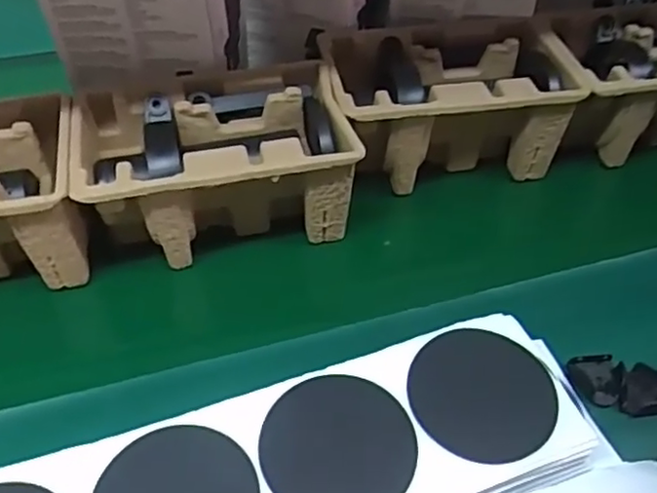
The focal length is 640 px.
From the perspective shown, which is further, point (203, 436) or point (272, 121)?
point (272, 121)

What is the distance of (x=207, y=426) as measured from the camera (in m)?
0.396

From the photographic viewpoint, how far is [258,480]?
0.373m

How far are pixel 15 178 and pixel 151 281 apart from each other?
141 mm

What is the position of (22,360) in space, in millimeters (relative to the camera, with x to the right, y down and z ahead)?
(-267, 100, 556)

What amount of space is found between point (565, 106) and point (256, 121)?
0.281m

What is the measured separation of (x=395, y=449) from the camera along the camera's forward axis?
1.275 feet

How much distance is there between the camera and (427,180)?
0.643m

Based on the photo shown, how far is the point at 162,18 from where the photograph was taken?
1.873ft

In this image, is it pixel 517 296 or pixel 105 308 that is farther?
pixel 105 308

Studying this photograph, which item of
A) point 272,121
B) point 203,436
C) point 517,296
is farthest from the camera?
point 272,121

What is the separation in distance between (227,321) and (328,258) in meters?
0.110

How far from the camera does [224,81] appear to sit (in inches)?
22.43

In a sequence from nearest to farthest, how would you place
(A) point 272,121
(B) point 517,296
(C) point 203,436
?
(C) point 203,436 → (B) point 517,296 → (A) point 272,121

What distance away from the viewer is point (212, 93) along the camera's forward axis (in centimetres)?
56.9

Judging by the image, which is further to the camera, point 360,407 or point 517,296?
point 517,296

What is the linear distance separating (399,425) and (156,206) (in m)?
0.247

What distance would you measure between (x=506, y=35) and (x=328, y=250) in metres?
0.290

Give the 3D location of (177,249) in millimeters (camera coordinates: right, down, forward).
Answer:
(-128, 3, 540)

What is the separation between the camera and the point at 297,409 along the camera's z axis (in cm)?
40.3

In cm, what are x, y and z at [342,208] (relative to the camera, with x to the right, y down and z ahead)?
(1.2, -3.2, 55.0)

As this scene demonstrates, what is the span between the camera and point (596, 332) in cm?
48.7

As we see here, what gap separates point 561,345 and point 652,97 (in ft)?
0.902
